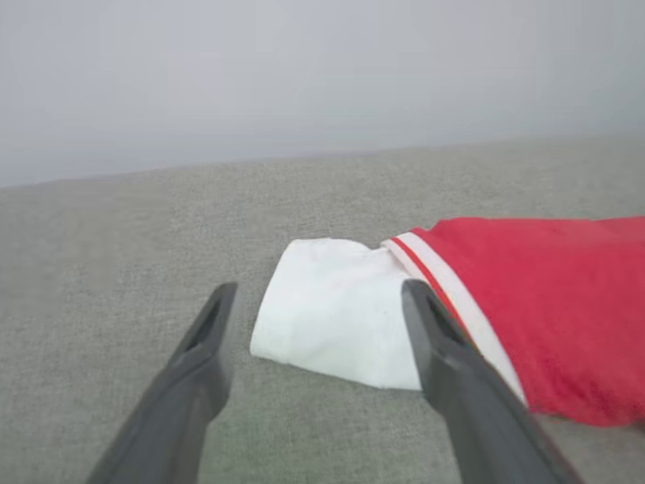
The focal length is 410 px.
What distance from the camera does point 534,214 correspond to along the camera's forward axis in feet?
0.958

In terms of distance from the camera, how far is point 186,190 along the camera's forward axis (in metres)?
0.312

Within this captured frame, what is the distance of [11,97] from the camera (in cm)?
38.4

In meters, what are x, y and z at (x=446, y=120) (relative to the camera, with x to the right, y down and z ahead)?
(0.146, -0.144, 0.477)

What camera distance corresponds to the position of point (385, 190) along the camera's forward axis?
312 millimetres

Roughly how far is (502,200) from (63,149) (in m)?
0.439

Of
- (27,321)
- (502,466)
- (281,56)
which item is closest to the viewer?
(502,466)

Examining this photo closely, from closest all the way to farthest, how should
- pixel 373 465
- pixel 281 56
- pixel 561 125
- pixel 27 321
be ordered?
pixel 373 465 < pixel 27 321 < pixel 281 56 < pixel 561 125

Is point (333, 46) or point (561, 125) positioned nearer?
point (333, 46)

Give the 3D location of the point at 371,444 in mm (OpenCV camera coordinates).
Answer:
(21, 88, 178)

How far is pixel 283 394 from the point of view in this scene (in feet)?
0.634

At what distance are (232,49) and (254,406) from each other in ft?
1.089

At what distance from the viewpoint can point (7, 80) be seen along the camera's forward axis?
1.223ft

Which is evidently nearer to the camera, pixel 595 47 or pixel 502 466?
pixel 502 466

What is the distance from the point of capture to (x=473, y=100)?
1.521ft

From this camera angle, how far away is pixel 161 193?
0.312m

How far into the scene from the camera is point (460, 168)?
0.338 metres

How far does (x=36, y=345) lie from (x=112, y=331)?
0.128ft

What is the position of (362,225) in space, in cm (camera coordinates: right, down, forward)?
(2.7, -1.1, 28.1)

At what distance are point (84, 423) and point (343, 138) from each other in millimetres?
377

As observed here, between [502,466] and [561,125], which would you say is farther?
[561,125]

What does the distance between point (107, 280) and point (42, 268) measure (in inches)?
1.90

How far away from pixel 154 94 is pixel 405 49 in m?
0.260
